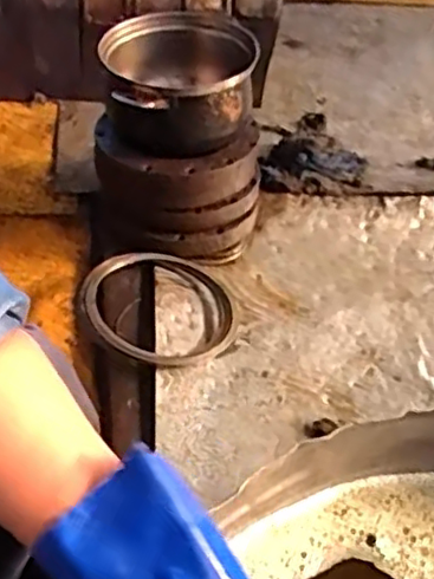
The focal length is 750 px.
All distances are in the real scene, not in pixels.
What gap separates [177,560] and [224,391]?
2.021 ft

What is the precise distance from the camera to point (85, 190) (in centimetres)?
120.8

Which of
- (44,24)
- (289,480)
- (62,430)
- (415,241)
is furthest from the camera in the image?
(44,24)

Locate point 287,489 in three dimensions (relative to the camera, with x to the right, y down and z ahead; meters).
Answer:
(0.049, 0.140, 0.524)

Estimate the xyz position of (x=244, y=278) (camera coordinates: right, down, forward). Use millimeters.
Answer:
(38, -16, 1089)

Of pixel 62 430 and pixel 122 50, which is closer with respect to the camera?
pixel 62 430

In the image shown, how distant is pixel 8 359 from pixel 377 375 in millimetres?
720

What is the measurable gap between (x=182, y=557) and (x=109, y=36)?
89.7cm

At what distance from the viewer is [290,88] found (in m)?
1.528

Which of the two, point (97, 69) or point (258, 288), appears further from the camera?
point (97, 69)

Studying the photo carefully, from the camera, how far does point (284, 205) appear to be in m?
1.201

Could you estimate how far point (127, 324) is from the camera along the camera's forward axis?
1014mm

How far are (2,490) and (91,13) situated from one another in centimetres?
119.8

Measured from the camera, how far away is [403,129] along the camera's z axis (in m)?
1.435

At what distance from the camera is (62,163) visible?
127.0 centimetres

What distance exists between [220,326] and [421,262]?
13.91 inches

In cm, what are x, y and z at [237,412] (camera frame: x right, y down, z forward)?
(2.4, 15.1, 91.5)

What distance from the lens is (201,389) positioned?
93.0cm

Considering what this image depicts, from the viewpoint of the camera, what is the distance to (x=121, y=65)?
1.086 meters

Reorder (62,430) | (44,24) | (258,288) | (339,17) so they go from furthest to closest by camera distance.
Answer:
(339,17) > (44,24) > (258,288) > (62,430)

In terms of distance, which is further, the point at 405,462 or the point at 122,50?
the point at 122,50

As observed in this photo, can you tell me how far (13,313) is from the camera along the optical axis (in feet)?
1.234

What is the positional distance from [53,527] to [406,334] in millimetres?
798
